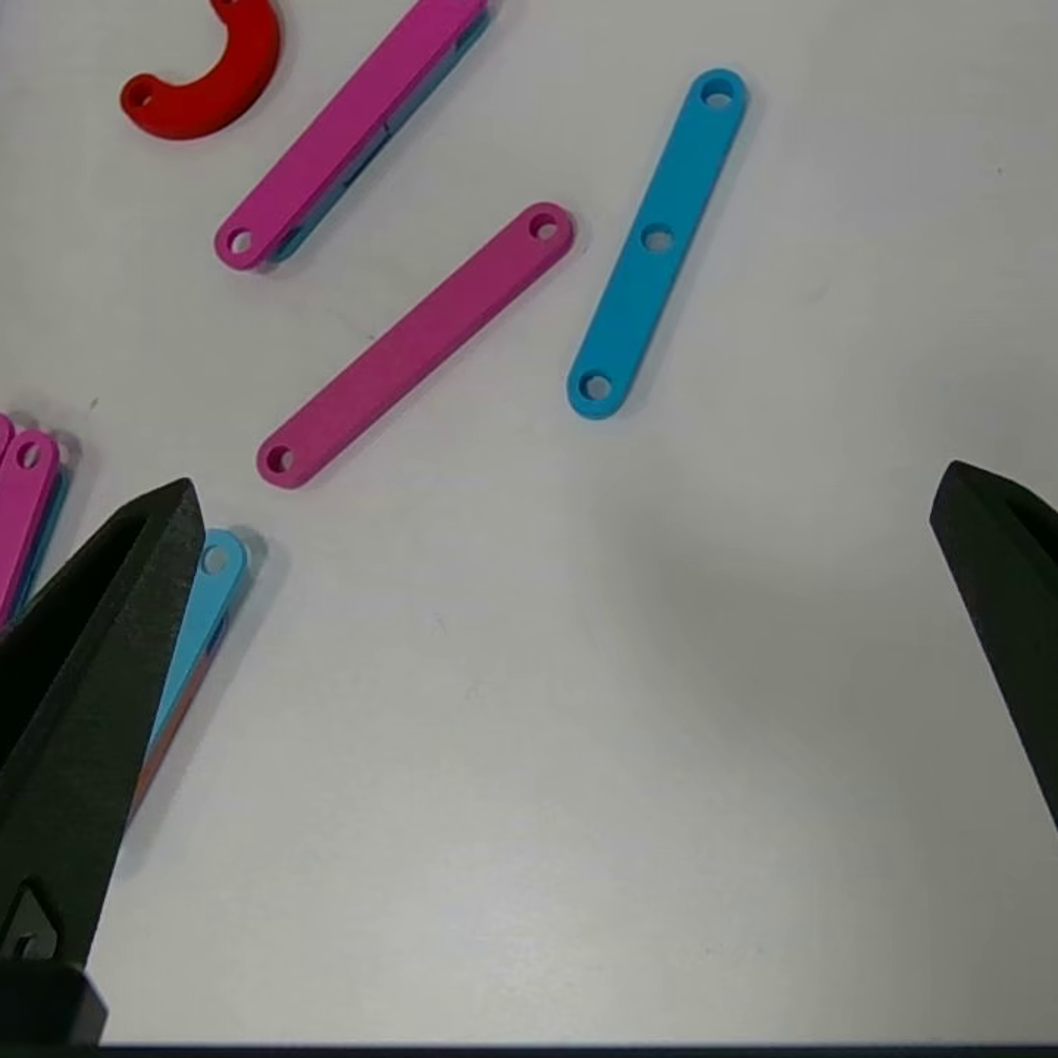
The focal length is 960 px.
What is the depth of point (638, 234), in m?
0.294
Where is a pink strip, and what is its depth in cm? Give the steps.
Position in the image: (510, 262)
Edge pixels: (266, 478), (566, 212)
Apparent size = sqrt((566 - 266)^2 + (478 - 212)^2) = 401 px
Actual size ≈ 12.8 cm
Depth = focal length * actual size / apparent size = 960 * 12.8 / 401 = 30.6 cm
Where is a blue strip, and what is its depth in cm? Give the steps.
Position in the image: (601, 376)
Edge pixels: (584, 417), (731, 70)
Apparent size = sqrt((731 - 584)^2 + (417 - 70)^2) = 377 px
Actual size ≈ 11.9 cm
Depth = focal length * actual size / apparent size = 960 * 11.9 / 377 = 30.3 cm
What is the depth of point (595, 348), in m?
0.289
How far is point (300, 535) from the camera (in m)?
0.309
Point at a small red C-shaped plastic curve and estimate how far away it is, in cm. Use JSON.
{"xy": [177, 112], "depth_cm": 34.4}
